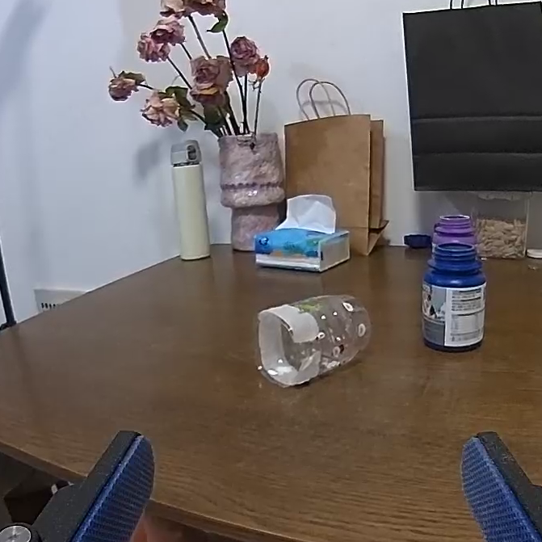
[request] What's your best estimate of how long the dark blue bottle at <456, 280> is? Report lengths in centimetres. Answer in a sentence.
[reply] The estimated length of the dark blue bottle at <456, 280> is 10.3 centimetres.
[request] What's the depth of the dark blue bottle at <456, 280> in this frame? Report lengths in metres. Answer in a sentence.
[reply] The z-distance from the camera to the dark blue bottle at <456, 280> is 0.449 metres.
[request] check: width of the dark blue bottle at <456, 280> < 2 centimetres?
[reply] no
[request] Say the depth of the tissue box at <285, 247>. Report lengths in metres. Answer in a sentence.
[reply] The tissue box at <285, 247> appears at a camera distance of 0.817 metres.
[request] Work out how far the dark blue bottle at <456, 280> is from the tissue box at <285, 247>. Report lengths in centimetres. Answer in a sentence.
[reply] A string stretched from the dark blue bottle at <456, 280> to the tissue box at <285, 247> would measure 41.3 centimetres.
